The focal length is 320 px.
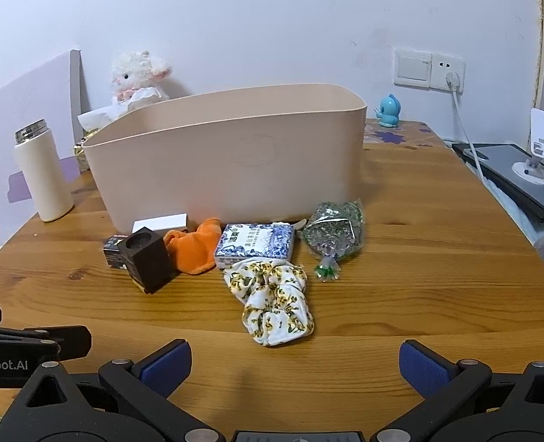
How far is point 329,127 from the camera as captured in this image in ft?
0.916

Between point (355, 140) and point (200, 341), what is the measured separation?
22.2 centimetres

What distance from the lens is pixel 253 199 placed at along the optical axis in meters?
0.319

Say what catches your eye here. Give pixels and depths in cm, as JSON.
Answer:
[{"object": "floral scrunchie", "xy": [274, 301], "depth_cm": 23.0}, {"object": "orange cloth", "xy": [195, 246], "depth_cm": 29.0}, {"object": "beige bin", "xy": [232, 157], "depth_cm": 29.2}]

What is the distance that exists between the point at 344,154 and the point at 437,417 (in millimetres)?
267

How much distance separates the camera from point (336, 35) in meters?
0.644

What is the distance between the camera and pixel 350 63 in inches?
26.55

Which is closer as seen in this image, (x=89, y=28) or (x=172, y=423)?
(x=172, y=423)

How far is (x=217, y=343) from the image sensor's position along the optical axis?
220mm

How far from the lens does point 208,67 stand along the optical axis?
0.722 m

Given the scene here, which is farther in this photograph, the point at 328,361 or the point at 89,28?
the point at 89,28

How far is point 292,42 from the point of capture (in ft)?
2.193

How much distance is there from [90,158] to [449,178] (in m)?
0.461

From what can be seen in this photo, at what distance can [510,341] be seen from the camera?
0.182 metres

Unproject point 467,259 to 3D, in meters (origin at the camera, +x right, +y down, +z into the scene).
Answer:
(0.187, 0.032, 0.270)

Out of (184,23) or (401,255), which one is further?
(184,23)

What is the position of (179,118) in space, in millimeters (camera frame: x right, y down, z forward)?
(-141, -158, 466)

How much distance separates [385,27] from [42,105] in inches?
35.86
